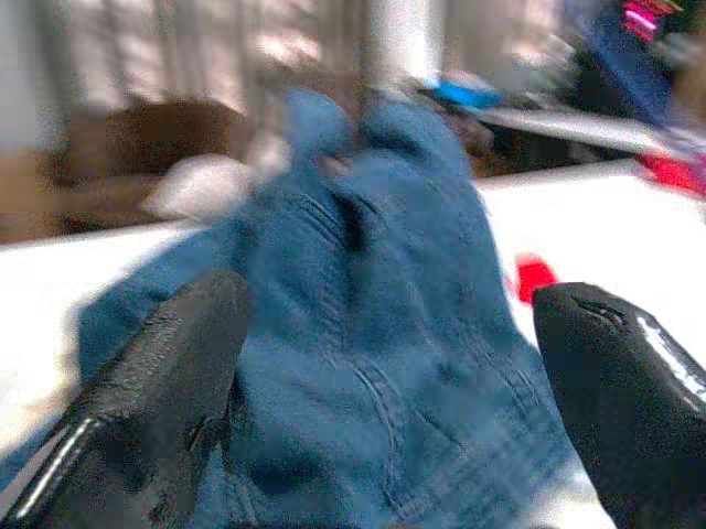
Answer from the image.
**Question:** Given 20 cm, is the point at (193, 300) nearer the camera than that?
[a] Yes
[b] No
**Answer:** [a] Yes

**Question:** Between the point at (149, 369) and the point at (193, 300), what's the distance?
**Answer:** 1.8 cm

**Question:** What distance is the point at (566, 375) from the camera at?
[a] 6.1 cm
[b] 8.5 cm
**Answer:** [b] 8.5 cm

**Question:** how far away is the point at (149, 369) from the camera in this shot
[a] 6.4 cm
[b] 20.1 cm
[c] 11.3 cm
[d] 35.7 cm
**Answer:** [a] 6.4 cm

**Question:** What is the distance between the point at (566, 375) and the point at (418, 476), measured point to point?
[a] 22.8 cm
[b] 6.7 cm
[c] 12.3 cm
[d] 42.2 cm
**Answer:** [c] 12.3 cm

